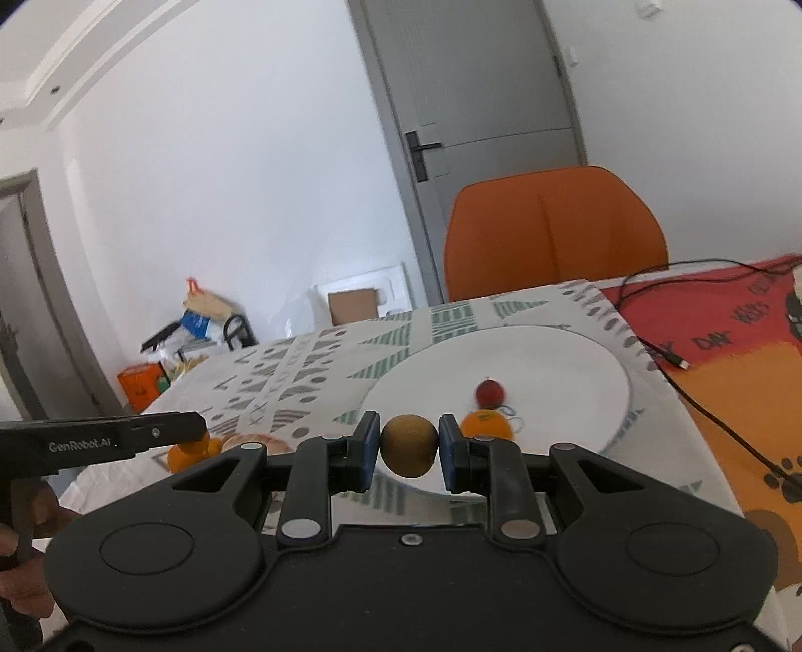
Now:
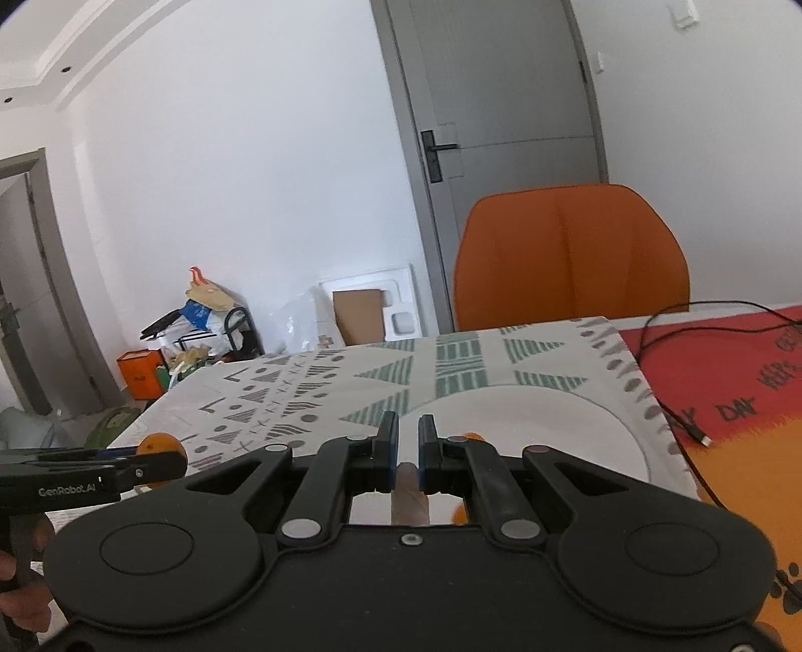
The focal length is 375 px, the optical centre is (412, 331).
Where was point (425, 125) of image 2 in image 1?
[408, 127]
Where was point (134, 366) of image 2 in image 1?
[135, 381]
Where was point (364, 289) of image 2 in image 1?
[358, 289]
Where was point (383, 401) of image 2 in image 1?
[386, 359]
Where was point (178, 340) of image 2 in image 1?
[178, 351]
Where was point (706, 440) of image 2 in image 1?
[683, 364]
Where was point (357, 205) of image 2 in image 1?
[347, 208]
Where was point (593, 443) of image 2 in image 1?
[577, 364]
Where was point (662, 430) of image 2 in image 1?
[641, 353]
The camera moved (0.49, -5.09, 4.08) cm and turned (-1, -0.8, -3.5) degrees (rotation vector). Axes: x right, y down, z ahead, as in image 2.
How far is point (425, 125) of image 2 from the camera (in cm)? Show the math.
In image 1: (408, 127)
Lens distortion: too large to triangulate
Estimated depth: about 142.1 cm
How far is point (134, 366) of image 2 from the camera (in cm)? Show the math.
In image 1: (135, 381)
Lens distortion: too large to triangulate
Estimated depth: about 200.4 cm
